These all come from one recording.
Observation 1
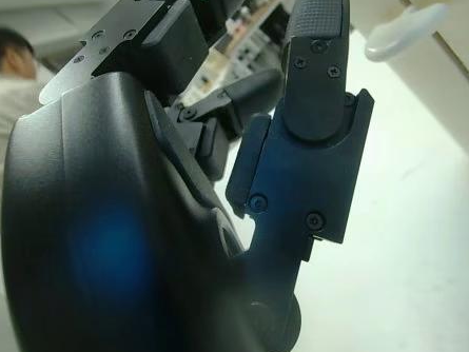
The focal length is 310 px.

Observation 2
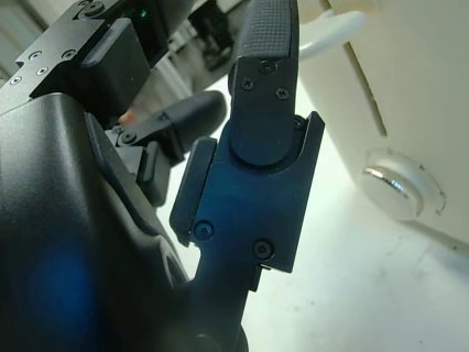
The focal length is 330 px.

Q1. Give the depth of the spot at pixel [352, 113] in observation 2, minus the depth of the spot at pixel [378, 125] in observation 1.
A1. -0.160 m

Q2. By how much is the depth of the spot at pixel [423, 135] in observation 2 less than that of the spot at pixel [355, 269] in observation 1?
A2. 0.099 m

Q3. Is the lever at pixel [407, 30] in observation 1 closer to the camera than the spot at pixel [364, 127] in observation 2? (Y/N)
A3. Y

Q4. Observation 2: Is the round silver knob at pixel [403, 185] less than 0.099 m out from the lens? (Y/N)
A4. N

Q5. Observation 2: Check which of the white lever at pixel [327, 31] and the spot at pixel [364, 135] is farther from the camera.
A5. the spot at pixel [364, 135]

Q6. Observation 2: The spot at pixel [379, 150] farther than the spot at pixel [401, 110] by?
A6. about 0.031 m

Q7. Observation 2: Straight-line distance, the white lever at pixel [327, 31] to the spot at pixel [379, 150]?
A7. about 0.076 m

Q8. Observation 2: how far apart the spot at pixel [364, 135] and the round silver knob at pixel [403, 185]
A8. about 0.030 m

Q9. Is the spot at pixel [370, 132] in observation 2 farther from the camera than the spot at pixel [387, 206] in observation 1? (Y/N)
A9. N

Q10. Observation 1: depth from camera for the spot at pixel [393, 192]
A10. about 0.257 m

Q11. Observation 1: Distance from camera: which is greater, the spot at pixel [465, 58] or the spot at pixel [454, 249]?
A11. the spot at pixel [454, 249]

